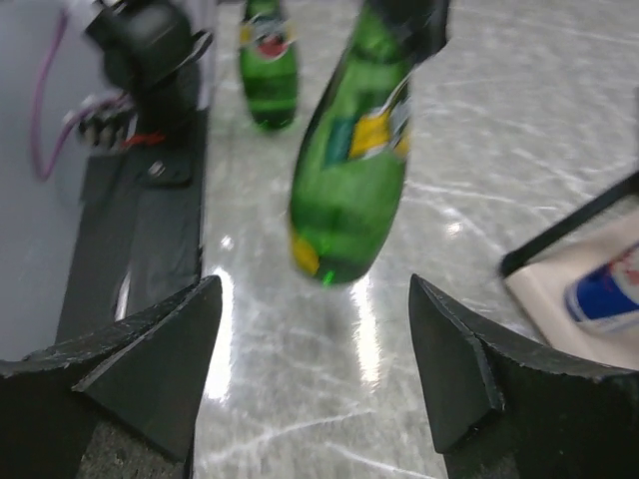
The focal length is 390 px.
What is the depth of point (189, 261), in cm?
38.4
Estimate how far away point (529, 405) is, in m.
0.058
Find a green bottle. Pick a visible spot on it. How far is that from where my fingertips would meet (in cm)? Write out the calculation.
Where the fingertips would meet: at (312, 286), depth ~ 14.9 cm
Green bottle: at (346, 189), depth ~ 20.9 cm
Ahead = object depth - fingertip depth = 20.9 - 14.9 = 6.0 cm
Right of the fingertips ~ 1.6 cm
Down from the fingertips ~ -4.4 cm
Total distance = sqrt(ahead**2 + right**2 + down**2) = sqrt(6.0**2 + 1.6**2 + (-4.4)**2) = 7.6 cm
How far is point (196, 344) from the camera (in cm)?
12.2
